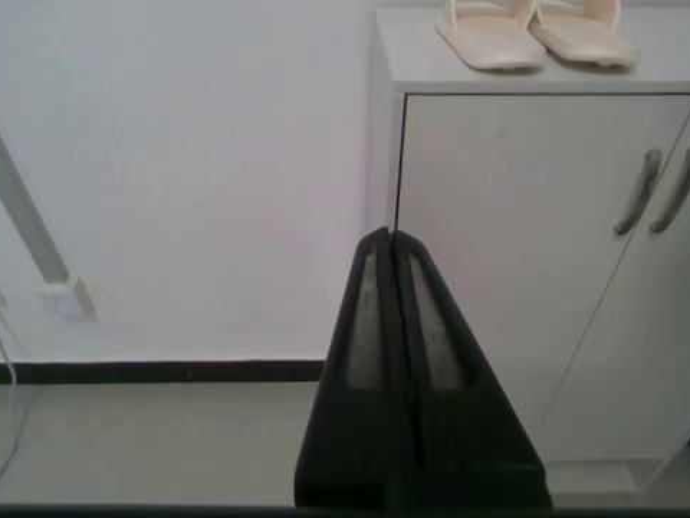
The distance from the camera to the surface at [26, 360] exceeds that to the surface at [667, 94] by twenty inches.
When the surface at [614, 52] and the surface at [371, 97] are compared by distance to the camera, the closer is the surface at [614, 52].
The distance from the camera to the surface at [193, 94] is twenty-three inches.
